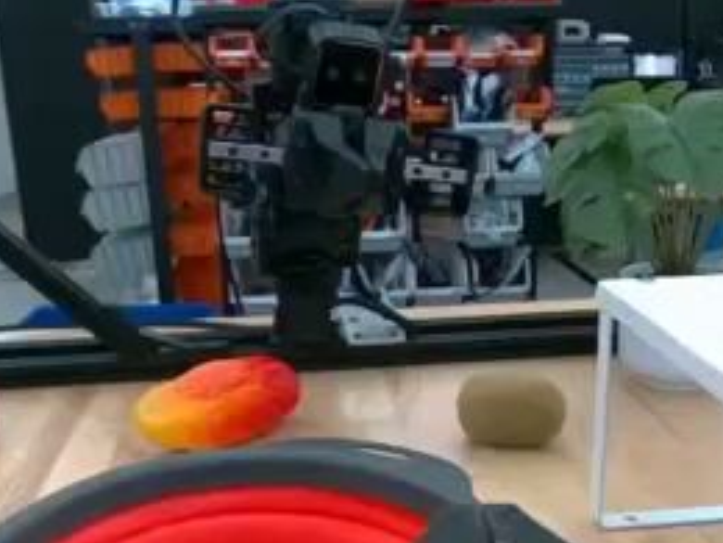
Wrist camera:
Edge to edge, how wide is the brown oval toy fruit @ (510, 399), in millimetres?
69mm

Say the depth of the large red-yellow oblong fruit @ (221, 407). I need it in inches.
23.4in

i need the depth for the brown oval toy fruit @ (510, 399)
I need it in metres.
0.588m

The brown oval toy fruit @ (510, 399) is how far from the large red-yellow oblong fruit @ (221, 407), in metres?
0.190m

